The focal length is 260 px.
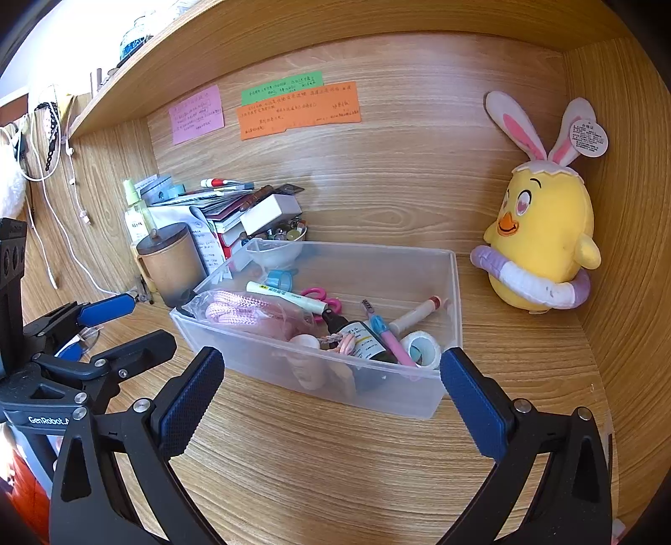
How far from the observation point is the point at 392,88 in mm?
277

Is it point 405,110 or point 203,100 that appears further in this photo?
point 203,100

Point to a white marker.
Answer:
(284, 296)

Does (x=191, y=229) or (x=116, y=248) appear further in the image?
(x=116, y=248)

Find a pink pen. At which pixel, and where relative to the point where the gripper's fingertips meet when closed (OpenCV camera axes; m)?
[392,339], offset (0.053, 0.016, 0.085)

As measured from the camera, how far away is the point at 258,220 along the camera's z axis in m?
0.37

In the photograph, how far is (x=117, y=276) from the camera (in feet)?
1.33

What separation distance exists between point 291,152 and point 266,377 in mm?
332

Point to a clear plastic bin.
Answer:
[455,294]

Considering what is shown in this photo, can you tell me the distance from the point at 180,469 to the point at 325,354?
0.579 ft

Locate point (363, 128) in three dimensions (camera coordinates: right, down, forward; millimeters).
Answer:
(48, -214, 325)

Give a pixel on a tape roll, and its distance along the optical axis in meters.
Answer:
(421, 348), 0.212 meters

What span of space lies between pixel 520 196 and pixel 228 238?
0.41 meters

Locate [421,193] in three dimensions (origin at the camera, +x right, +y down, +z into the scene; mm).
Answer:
(135, -126, 352)

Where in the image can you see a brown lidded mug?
[171, 259]

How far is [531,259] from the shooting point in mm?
200

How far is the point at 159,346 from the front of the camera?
0.12 meters

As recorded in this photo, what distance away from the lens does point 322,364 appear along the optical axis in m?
0.17

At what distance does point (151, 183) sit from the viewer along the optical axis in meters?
0.40

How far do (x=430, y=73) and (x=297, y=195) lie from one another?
287mm

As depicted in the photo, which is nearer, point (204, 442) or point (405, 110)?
point (204, 442)

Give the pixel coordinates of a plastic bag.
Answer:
[247, 314]

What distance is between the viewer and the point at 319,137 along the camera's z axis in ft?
1.15
